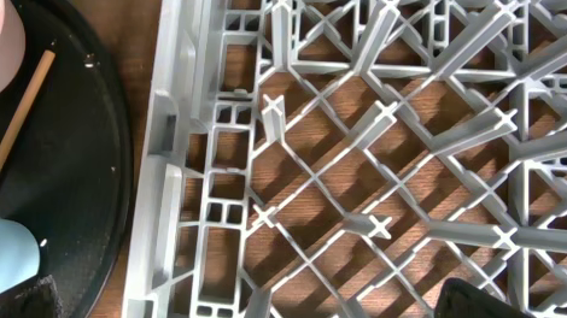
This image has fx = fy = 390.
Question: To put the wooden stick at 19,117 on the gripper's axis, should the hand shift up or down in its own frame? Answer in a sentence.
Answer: You'd move down.

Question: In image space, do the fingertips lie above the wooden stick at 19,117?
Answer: No.

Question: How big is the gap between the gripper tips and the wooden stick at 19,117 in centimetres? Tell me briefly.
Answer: 27.3 centimeters from the fingertips.

